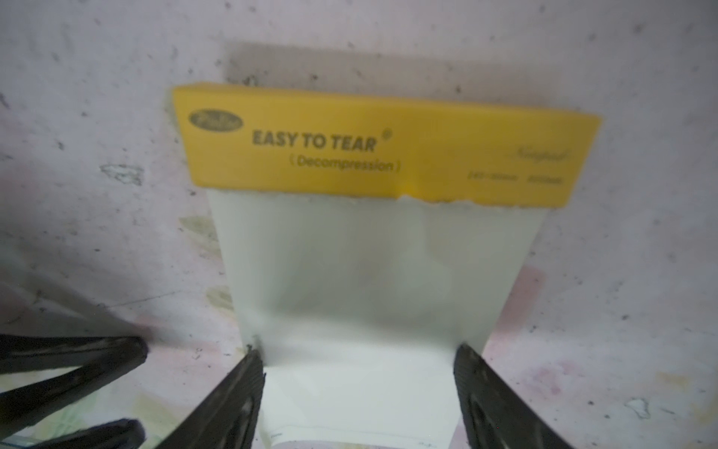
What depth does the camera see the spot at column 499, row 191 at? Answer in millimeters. 60 mm
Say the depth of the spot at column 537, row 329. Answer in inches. 3.9 in
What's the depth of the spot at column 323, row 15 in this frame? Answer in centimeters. 6.1 cm
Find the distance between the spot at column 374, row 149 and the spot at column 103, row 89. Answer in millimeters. 81 mm
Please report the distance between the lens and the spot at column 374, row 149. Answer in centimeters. 5.7 cm
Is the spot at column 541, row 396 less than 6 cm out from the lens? no
